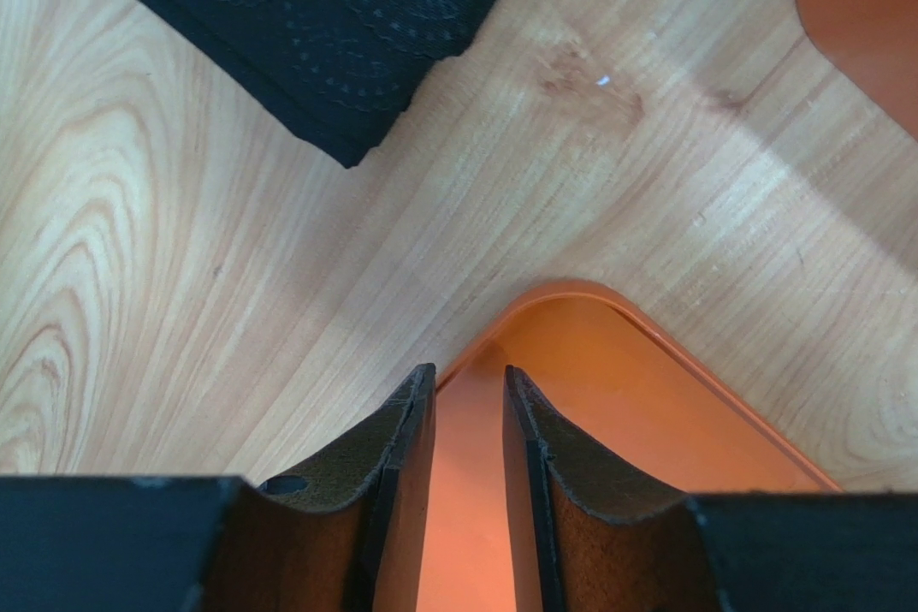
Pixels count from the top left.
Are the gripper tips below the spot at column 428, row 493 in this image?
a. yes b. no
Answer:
b
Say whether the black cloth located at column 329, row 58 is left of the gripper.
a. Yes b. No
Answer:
a
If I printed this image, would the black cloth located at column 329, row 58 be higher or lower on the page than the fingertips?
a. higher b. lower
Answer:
a
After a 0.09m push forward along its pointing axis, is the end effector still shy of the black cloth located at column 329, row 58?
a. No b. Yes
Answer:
a
